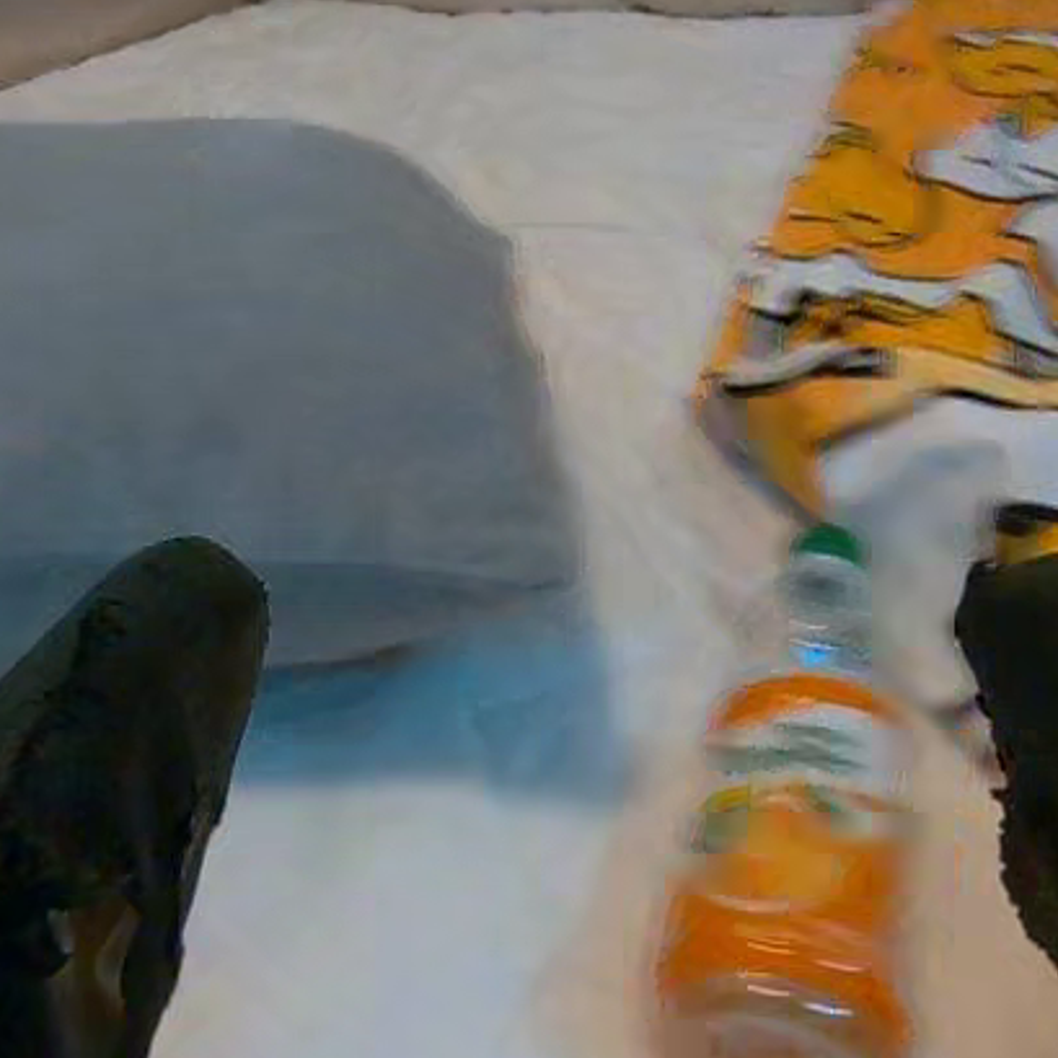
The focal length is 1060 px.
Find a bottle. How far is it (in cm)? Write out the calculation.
Location: (800, 898)
Edge pixels: (690, 833), (902, 826)
Span in pixels = √((902 - 690)² + (833 - 826)²) = 212 px
Actual span ≈ 5.1 cm
Distance from the camera = focal length × actual span / span in pixels = 1060 × 5.1 / 212 = 25.5 cm
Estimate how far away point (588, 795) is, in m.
0.321
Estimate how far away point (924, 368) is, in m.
0.373
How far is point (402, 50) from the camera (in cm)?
99.6
